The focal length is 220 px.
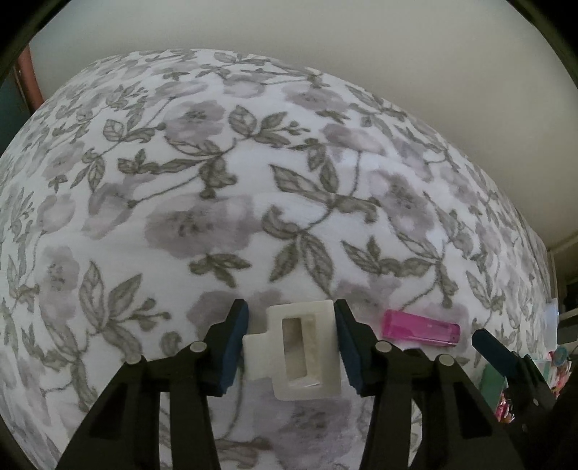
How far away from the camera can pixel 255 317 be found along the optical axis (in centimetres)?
12.7

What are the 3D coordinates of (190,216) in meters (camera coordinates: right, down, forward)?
(-0.067, -0.022, 0.140)

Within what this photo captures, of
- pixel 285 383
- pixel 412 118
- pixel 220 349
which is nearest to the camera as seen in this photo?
pixel 220 349

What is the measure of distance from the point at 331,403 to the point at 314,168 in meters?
0.175

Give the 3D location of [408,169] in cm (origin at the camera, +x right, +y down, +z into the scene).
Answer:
(12.7, -8.4, 20.0)

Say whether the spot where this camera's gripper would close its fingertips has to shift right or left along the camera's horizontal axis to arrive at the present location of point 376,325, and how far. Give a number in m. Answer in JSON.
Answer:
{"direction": "right", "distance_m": 0.061}

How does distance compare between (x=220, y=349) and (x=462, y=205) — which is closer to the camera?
(x=220, y=349)

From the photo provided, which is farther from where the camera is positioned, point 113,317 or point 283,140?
point 283,140

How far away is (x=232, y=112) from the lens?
0.607 ft

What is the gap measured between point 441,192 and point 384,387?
228 mm

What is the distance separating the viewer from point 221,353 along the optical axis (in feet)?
0.257

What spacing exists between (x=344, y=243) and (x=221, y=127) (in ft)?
0.488

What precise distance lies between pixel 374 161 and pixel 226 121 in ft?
0.481

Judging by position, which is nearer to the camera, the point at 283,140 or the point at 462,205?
the point at 283,140

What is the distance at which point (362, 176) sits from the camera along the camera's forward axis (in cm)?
18.1

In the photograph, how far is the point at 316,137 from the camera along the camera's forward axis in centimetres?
18.9

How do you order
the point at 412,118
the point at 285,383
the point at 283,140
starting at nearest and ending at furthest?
the point at 285,383
the point at 283,140
the point at 412,118

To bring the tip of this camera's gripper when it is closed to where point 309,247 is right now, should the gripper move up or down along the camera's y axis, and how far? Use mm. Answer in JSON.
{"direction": "up", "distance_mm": 35}

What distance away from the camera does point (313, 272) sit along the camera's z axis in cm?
14.3

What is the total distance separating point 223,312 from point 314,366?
0.061m

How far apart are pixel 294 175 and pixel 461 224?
18.9 cm

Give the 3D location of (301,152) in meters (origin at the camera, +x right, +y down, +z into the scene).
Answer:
(0.011, -0.082, 0.178)

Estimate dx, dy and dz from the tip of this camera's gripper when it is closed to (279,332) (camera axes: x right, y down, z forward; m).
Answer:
(-0.004, 0.007, -0.025)

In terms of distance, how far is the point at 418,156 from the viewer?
0.215 meters

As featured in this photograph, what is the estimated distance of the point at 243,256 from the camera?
0.139 m

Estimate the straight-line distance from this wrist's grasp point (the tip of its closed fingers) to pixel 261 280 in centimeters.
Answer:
2.3

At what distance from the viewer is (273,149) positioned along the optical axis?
0.174 m
